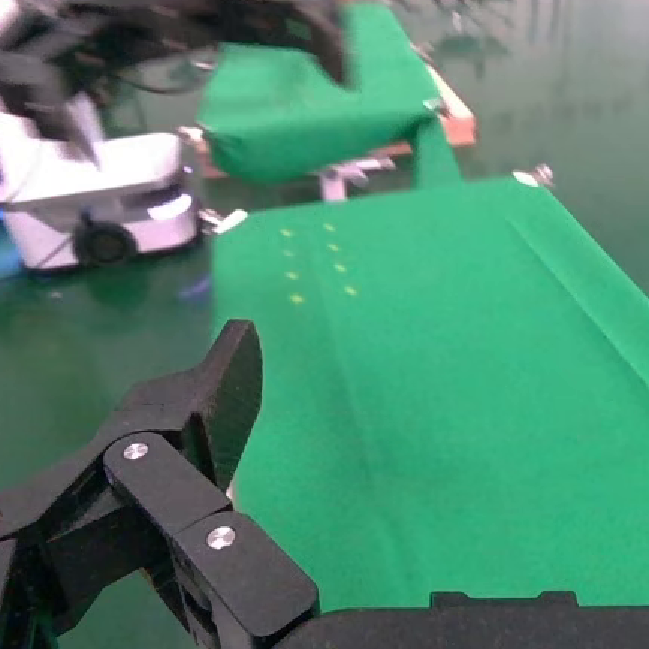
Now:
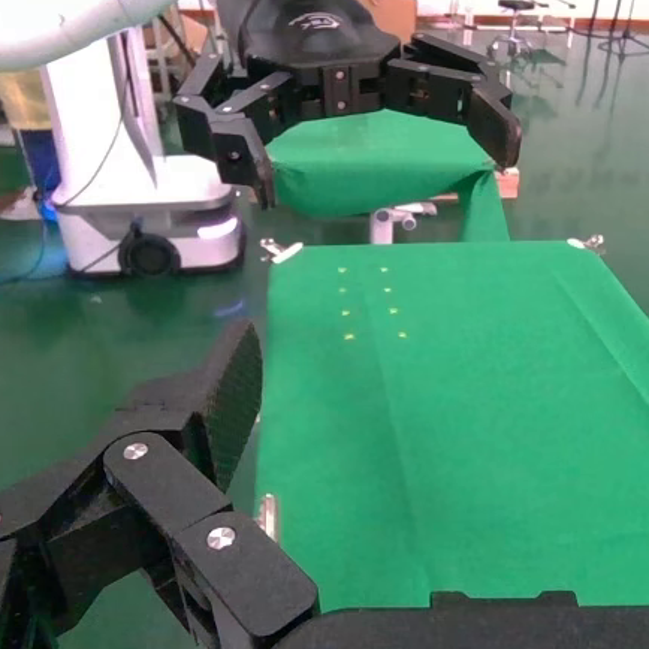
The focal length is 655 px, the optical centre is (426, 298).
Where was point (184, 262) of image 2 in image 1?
[142, 246]
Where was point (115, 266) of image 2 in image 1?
[71, 259]
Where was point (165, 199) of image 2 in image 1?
[112, 184]
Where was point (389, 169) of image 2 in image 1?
[331, 125]
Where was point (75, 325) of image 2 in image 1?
[36, 323]
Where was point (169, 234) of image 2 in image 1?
[121, 219]
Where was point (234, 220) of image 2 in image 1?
[186, 197]
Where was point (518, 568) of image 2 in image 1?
[479, 510]
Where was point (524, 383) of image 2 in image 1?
[478, 325]
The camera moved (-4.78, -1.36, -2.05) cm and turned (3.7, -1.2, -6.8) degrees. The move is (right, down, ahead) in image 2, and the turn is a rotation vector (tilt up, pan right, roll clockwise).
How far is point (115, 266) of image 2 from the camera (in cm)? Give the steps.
Same point in image 1: (71, 259)
Lens distortion: small
Without the rotation = (71, 259) rotated by (-3.7, 1.2, 6.8) degrees = (94, 261)
Disparity in x = 94 - 115 = -21 px
Pixels from centre = 94 - 426 = -332 px
Depth = (focal length · move right - pixels from centre · move ahead) / disparity = (655 · (-4.78) - (-332) · (-2.05)) / (-21) = (-3130.9 - 680.6) / (-21) = -3811.5 / (-21) = 181.5 cm
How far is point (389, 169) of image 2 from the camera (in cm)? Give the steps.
Same point in image 1: (331, 125)
Lens distortion: small
Without the rotation = (331, 125) rotated by (-3.7, 1.2, 6.8) degrees = (365, 161)
Disparity in x = 365 - 389 = -24 px
Pixels from centre = 365 - 426 = -61 px
Depth = (focal length · move right - pixels from centre · move ahead) / disparity = (655 · (-4.78) - (-61) · (-2.05)) / (-24) = (-3130.9 - 125.05) / (-24) = -3255.95 / (-24) = 135.7 cm
